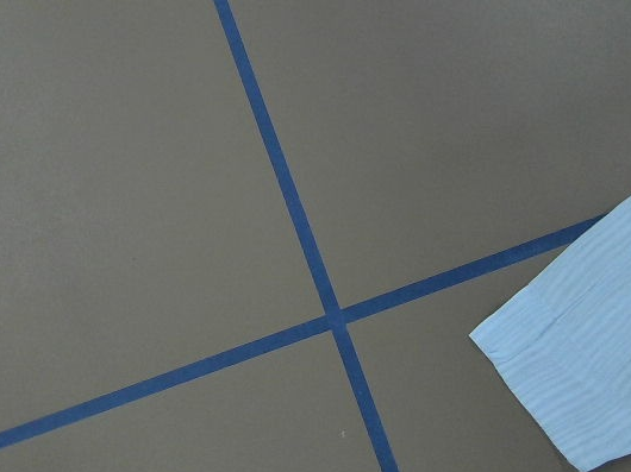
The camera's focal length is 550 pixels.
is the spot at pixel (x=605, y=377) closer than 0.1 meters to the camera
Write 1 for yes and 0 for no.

0

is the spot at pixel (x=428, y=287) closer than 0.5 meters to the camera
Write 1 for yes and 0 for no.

1

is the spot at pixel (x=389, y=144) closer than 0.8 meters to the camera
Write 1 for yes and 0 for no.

1

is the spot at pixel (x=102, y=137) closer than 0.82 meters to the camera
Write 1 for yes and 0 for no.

1

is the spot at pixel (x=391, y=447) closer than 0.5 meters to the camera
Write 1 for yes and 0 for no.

1

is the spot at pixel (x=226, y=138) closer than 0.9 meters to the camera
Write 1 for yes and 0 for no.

1

